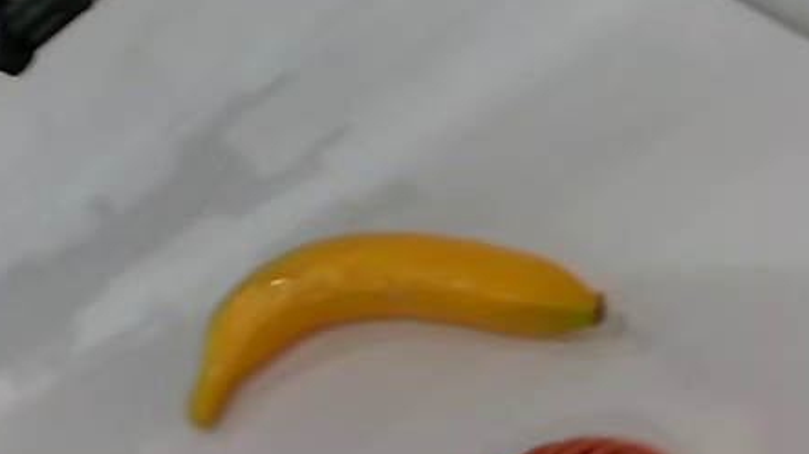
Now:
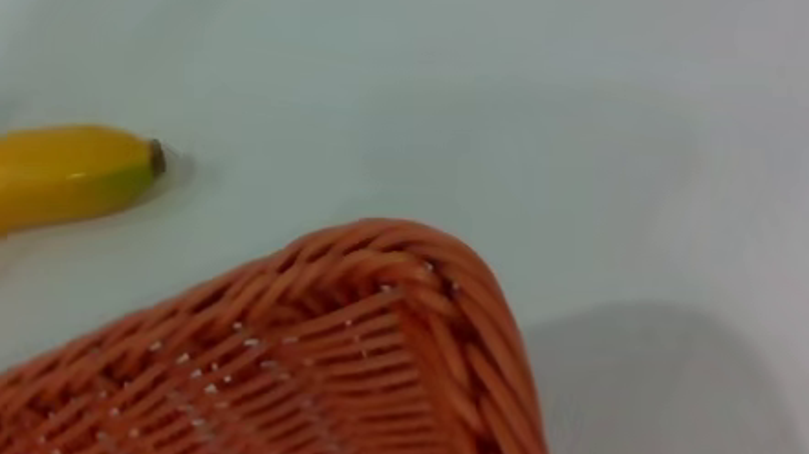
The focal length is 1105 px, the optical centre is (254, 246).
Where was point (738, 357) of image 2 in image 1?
out of view
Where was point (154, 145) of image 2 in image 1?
[600, 297]
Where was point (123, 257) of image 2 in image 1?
[535, 381]
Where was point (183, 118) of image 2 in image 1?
[623, 278]
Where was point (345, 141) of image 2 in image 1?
[783, 357]
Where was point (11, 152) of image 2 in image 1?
[470, 259]
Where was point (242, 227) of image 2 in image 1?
[659, 397]
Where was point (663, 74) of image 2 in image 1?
out of view
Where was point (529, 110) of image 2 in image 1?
out of view
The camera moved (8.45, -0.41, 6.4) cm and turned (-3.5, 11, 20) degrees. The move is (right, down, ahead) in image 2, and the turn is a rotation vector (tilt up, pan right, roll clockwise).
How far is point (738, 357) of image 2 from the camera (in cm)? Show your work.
Match in image 1: out of view, so can't triangulate
Estimated depth ≈ 30.7 cm
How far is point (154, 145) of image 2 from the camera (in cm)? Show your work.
Match in image 1: (600, 297)
Lens distortion: small
With the camera's turn undone = (600, 297) rotated by (3.5, -11, -20) degrees = (367, 149)
Parallax in x = 367 - 154 = 213 px
Pixels from centre = 367 - 254 = 113 px
Depth = (focal length * move right - pixels from centre * move ahead) / parallax = (1105 * 8.45 - 113 * 6.4) / 213 = (9337.25 - 723.2) / 213 = 8614.05 / 213 = 40.4 cm
